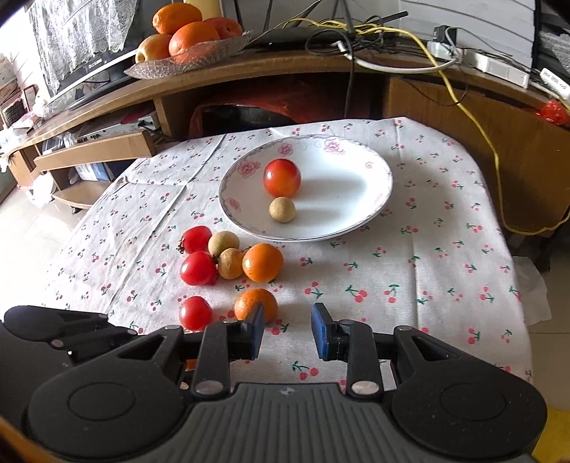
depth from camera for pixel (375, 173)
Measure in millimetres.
273 mm
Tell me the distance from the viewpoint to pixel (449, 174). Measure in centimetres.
28.4 cm
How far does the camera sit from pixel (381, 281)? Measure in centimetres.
21.3 cm
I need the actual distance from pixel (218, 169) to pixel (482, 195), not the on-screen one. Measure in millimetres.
353 mm
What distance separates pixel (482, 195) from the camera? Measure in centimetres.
24.7 cm
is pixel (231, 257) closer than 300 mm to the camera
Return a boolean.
true
